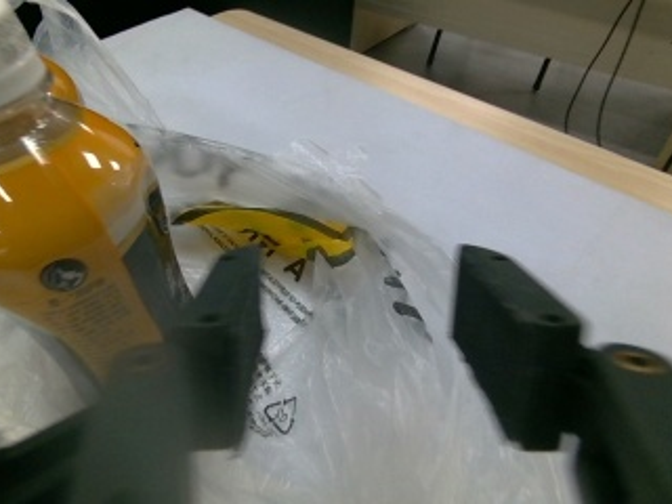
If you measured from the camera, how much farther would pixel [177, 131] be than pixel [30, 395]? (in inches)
5.7

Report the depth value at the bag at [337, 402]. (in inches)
8.0

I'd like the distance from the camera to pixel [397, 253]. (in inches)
10.3

